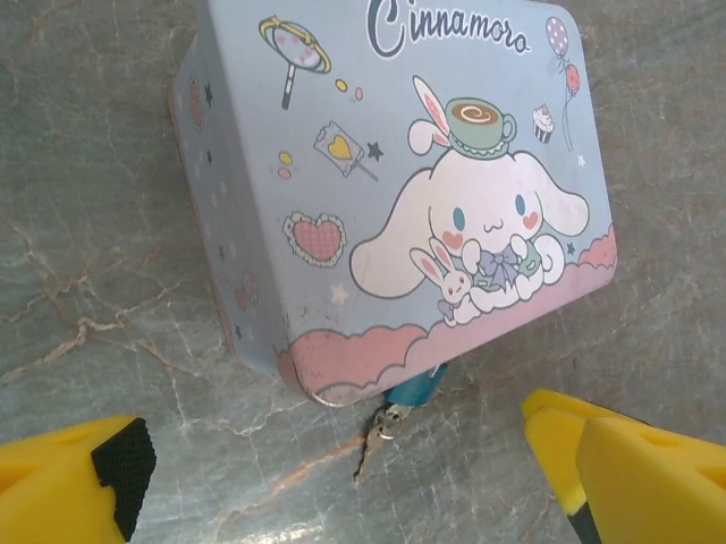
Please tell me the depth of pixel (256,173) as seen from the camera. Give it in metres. About 0.118 metres.
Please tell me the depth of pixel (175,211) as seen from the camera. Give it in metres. About 0.178 metres.
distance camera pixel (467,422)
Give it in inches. About 10.1 inches.
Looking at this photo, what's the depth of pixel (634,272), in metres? About 0.366 metres.
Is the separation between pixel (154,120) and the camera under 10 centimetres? No.
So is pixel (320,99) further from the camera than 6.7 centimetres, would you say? Yes.
